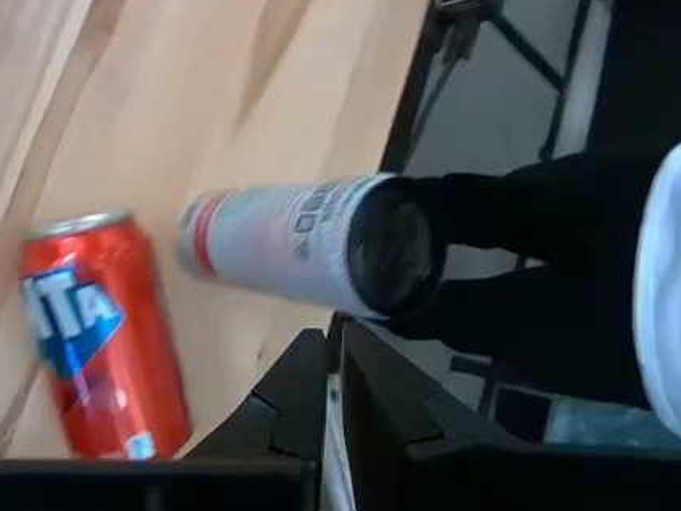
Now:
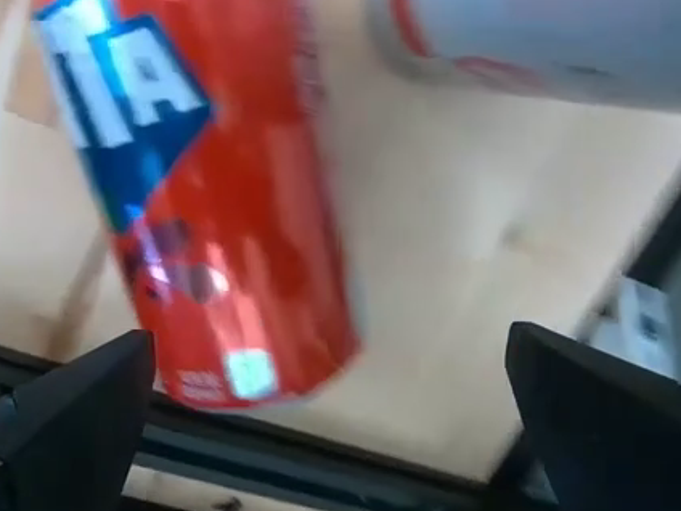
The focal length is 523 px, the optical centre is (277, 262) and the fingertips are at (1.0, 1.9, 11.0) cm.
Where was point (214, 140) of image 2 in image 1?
[123, 329]
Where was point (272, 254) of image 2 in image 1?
[150, 381]
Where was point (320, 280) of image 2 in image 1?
[173, 392]
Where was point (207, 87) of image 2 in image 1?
[119, 306]
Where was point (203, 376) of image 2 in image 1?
[113, 453]
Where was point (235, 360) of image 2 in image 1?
[131, 442]
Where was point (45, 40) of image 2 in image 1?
[36, 289]
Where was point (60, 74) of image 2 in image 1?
[41, 305]
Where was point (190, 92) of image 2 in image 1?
[112, 310]
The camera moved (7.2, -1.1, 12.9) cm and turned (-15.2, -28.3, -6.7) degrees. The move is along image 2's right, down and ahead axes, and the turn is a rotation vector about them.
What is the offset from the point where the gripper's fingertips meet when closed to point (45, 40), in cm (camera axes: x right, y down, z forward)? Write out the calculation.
In image 1: (36, 289)
Lens distortion: small
Corrected for the turn = (36, 289) rotated by (15.2, 28.3, 6.7) degrees = (315, 138)
Disparity in x = 315 − 45 = 270 px
Pixels from centre = 315 − 277 = 38 px
Depth = (focal length × move right − pixels from centre × move ahead) ÷ disparity = (523 × 7.2 − 38 × 12.9) ÷ 270 = (3765.6 − 490.2) ÷ 270 = 3275.4 ÷ 270 = 12.1 cm
Right of the camera = (x − centre x) × depth ÷ focal length = (45 − 277) × 12.1 ÷ 523 = -5.4 cm
Down from the camera = (y − centre y) × depth ÷ focal length = (40 − 262) × 12.1 ÷ 523 = -5.1 cm
Offset = (right, down, depth) − fingertips = (-5.4, -5.1, 12.1) − (1.0, 1.9, 11.0) = (-6.4, -7.0, 1.1) cm
Between the fingers? no
